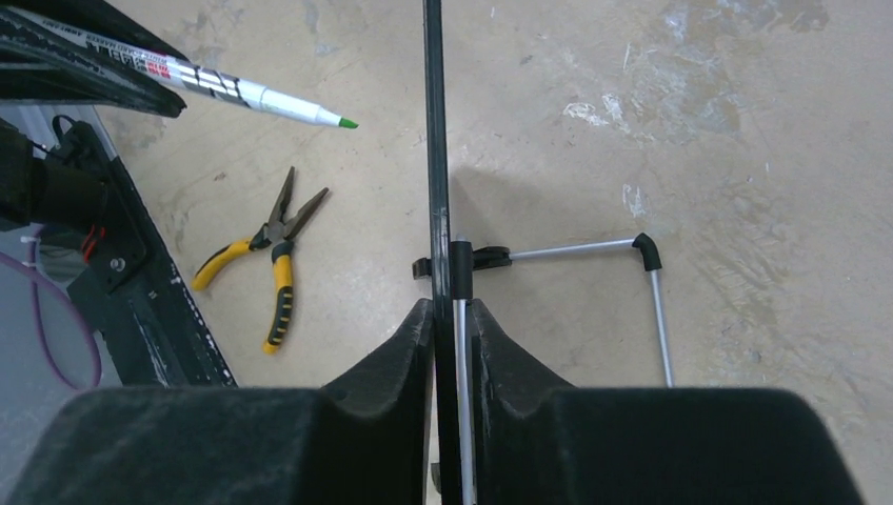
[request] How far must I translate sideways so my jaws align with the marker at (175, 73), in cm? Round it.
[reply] Left: 10 centimeters
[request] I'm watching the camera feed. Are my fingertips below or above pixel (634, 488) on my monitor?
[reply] Above
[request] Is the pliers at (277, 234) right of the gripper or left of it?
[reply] Left
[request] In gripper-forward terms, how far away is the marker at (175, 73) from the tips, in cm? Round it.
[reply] 8 centimeters
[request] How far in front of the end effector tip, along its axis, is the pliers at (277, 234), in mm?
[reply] 207 millimeters
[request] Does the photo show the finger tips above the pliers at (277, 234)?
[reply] No
